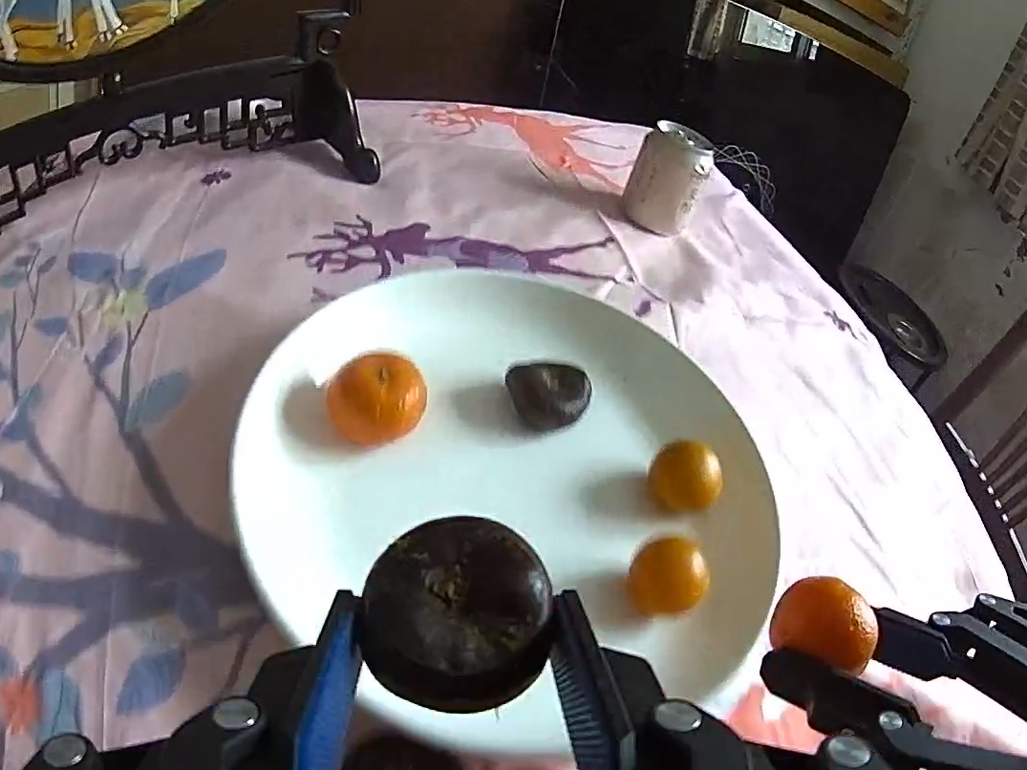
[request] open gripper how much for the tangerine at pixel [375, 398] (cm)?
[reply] 4 centimetres wide.
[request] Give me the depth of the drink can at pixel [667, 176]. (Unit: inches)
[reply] Depth: 17 inches.
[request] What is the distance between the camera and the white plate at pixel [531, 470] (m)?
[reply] I'd say 0.28 metres.
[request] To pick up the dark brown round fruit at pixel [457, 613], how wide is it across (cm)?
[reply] 4 centimetres wide.
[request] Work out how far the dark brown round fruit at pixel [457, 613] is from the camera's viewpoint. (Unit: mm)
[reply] Approximately 111 millimetres.
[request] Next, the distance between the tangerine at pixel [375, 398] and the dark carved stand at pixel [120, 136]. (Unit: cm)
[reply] approx 33 centimetres
